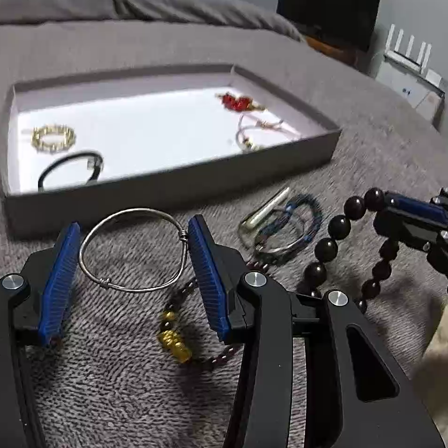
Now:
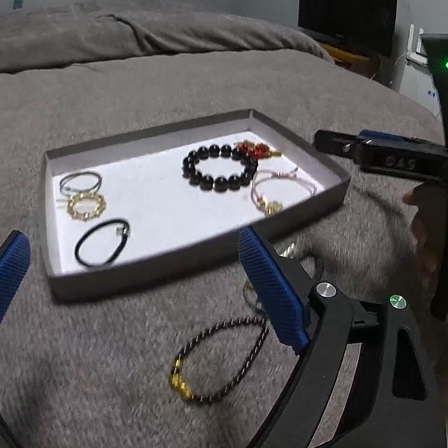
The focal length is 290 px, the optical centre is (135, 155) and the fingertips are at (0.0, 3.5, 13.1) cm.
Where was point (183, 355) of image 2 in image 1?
[174, 304]
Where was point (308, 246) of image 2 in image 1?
[302, 193]
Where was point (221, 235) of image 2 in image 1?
[203, 162]
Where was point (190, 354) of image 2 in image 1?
[183, 303]
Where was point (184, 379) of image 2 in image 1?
[179, 337]
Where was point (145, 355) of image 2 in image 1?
[125, 304]
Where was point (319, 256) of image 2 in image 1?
[315, 203]
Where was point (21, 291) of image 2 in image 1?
out of view
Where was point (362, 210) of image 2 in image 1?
[352, 166]
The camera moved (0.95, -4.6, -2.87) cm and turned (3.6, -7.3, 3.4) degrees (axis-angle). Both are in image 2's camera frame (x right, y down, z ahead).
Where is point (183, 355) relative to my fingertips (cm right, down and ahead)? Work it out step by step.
Match in image 1: (174, 304)
Lens distortion: too large to triangulate
Estimated depth ≈ 14.7 cm
Right of the camera ≈ 3.0 cm
Down from the camera ≈ 12.5 cm
From the fingertips = (right, down, depth) − fingertips = (3.0, 12.5, 14.7) − (0.0, 3.5, 13.1) = (3.0, 9.0, 1.6) cm
Between the fingers? no
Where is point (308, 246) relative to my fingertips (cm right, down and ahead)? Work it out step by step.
Match in image 1: (302, 193)
Lens distortion: too large to triangulate
Estimated depth ≈ 20.9 cm
Right of the camera ≈ 14.9 cm
Down from the camera ≈ 7.9 cm
From the fingertips = (right, down, depth) − fingertips = (14.9, 7.9, 20.9) − (0.0, 3.5, 13.1) = (14.9, 4.4, 7.8) cm
Between the fingers? no
